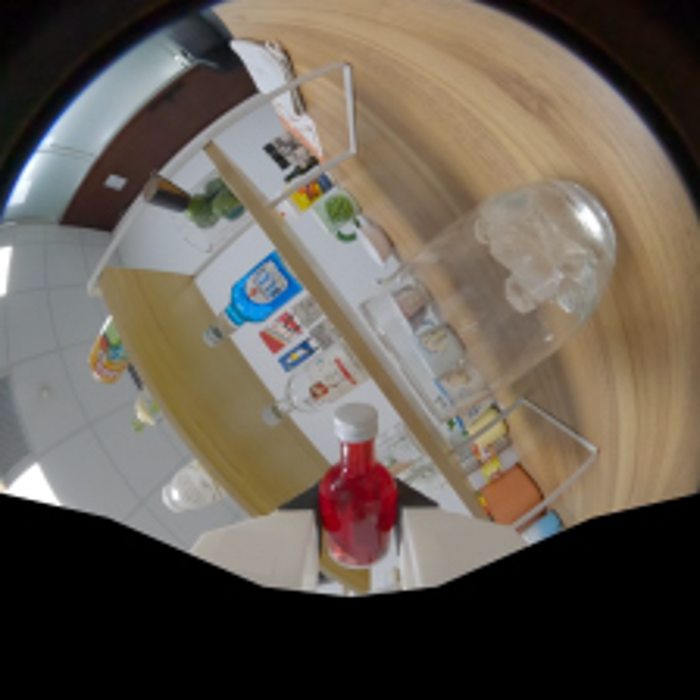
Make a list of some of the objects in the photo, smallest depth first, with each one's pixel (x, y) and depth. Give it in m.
- clear glass bottle: [501, 289], 0.078 m
- dark cylindrical cup: [160, 192], 0.122 m
- blue bottle: [267, 285], 0.188 m
- clear glass bottle: [332, 373], 0.199 m
- clear glass bottle: [189, 489], 0.227 m
- orange box: [507, 498], 0.571 m

